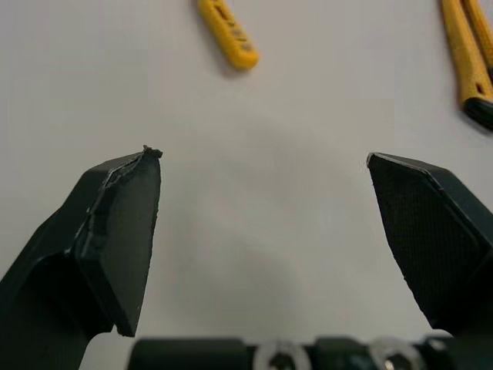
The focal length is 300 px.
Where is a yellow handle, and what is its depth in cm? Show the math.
Pixel: (236, 46)
Opposite edges: (216, 39), (238, 25)
Size in the image = sqrt((238 - 216)^2 + (39 - 25)^2) = 26 px
Actual size: about 1.7 cm
Depth = focal length * actual size / size in the image = 300 * 1.7 / 26 = 19.6 cm
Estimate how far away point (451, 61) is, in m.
0.209
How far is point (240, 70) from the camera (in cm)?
18.1
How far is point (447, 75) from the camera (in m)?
0.203
